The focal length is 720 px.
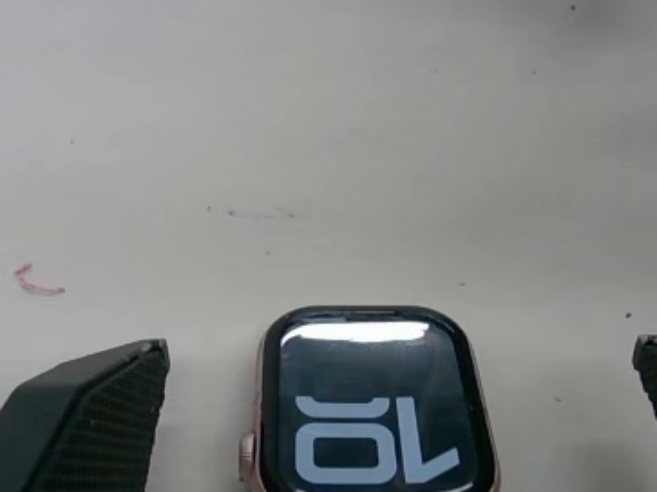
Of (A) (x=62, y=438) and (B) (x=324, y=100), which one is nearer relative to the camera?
(A) (x=62, y=438)

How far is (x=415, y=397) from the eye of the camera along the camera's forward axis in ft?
0.328

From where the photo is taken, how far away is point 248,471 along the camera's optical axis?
0.095m

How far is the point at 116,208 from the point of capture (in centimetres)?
14.2

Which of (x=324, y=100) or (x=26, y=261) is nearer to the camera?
(x=26, y=261)

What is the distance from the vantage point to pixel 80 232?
0.137 metres

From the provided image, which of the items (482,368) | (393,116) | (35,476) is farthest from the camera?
(393,116)

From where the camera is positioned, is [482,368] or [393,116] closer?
[482,368]

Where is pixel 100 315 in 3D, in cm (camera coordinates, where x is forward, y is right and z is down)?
(12.5, -4.0, 1.2)

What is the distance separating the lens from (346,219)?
0.463ft

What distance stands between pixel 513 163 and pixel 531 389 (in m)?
0.055

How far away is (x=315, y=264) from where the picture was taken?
5.26 inches

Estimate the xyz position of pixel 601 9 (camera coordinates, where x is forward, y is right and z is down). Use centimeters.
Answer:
(19.7, 7.5, -6.4)

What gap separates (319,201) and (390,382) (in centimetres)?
5.3

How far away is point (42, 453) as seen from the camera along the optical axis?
0.064 metres

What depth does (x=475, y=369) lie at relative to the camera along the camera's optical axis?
10.5cm

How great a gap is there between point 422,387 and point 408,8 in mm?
124

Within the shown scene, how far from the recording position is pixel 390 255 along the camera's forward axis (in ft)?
0.444

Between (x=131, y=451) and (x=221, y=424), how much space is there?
0.089 ft

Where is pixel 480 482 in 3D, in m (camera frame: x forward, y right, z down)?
(0.091, 0.020, 0.031)

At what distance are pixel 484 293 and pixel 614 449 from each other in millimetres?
35

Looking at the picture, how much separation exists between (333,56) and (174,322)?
0.277 feet

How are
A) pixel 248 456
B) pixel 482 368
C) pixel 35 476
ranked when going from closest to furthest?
pixel 35 476 < pixel 248 456 < pixel 482 368
